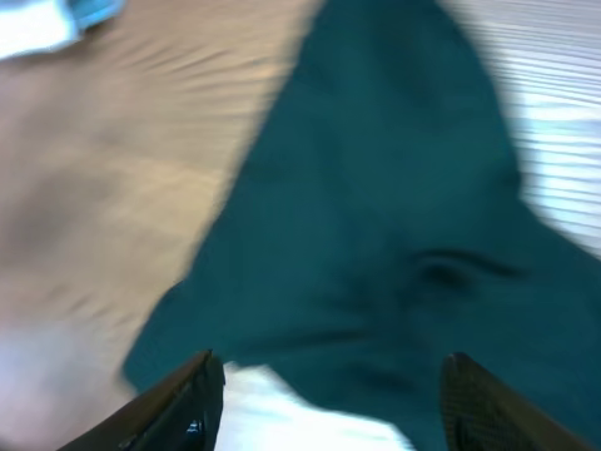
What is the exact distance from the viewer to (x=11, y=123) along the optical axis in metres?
0.491

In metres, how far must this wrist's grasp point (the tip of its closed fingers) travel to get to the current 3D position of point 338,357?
0.277

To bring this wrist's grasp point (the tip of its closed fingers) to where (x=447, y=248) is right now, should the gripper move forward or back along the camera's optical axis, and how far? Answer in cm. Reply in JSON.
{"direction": "forward", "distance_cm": 23.6}

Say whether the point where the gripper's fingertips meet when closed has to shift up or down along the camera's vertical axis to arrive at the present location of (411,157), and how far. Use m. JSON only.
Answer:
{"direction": "up", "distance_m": 0.093}

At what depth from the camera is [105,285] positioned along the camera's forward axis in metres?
0.448

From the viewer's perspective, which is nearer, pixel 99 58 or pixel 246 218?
pixel 246 218

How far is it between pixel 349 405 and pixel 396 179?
7.92 inches

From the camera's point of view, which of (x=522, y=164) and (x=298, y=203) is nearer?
(x=522, y=164)

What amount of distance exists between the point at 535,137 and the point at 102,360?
475mm

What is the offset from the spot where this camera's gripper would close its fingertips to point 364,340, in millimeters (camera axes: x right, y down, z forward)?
(50, 65, 257)

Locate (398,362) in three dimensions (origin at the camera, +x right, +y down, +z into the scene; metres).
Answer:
(0.085, 0.117, 0.342)

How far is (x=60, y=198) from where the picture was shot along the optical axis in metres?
0.467

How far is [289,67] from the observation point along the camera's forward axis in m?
0.378

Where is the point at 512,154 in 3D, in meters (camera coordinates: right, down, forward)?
(0.171, -0.057, 0.315)

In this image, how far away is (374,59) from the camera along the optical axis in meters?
0.348

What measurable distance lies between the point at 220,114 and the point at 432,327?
10.95 inches

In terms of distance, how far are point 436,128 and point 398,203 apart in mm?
70

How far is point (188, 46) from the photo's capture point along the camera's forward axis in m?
0.414

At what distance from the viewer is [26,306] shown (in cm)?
48.4

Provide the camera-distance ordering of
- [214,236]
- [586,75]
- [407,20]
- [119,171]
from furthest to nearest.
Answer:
[119,171], [214,236], [407,20], [586,75]

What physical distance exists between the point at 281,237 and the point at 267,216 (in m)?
0.024

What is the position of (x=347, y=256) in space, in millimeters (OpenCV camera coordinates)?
(42, 27, 357)

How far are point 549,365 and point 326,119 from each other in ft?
0.899

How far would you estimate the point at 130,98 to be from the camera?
436mm

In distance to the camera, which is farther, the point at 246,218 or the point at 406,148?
the point at 246,218

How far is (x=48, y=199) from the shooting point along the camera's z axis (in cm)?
47.3

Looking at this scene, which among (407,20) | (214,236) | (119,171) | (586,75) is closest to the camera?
(586,75)
